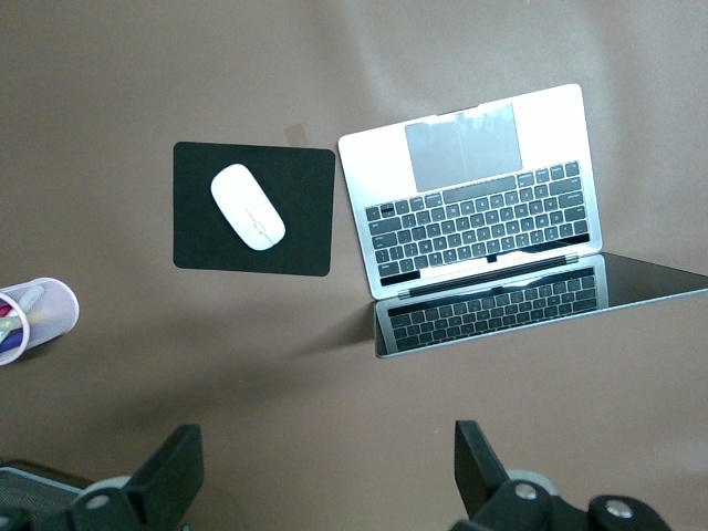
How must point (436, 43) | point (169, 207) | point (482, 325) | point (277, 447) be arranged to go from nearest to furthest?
point (482, 325) < point (436, 43) < point (169, 207) < point (277, 447)

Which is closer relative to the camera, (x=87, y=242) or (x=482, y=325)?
(x=482, y=325)

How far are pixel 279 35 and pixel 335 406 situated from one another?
48.1 centimetres

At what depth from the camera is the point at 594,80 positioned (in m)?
0.517

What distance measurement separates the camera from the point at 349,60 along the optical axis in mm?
519

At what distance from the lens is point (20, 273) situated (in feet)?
1.863

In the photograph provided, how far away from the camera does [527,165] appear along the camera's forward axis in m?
0.530

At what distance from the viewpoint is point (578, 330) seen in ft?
1.850

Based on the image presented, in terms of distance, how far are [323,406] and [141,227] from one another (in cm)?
34.0

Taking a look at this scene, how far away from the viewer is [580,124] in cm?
52.2

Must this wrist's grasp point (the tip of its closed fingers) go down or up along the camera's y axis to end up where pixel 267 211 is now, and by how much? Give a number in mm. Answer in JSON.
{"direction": "up", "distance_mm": 134}

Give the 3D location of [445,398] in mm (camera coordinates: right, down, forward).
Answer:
(119, 175, 582)

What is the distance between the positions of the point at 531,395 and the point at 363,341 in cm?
24.0

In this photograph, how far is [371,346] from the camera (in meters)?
0.573

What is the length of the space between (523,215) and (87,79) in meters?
0.571

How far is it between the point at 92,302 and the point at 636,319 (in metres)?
0.725

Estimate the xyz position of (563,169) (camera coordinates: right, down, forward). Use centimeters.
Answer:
(25.7, -12.5, 53.1)

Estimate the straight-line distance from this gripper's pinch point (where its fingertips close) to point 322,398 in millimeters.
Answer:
438

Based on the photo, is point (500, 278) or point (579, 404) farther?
point (579, 404)

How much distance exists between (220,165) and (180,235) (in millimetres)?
105

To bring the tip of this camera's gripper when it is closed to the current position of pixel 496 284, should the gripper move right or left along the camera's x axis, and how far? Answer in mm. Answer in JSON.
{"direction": "right", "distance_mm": 175}

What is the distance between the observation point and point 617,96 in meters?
0.519

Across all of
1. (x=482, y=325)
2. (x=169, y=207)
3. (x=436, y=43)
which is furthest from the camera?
(x=169, y=207)

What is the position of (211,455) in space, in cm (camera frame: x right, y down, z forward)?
(-20.5, 26.1, 60.1)

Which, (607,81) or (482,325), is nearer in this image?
(482,325)

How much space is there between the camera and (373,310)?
0.565m

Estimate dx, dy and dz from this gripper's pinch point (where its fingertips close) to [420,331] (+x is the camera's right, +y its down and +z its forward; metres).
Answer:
(0.071, -0.004, 0.247)
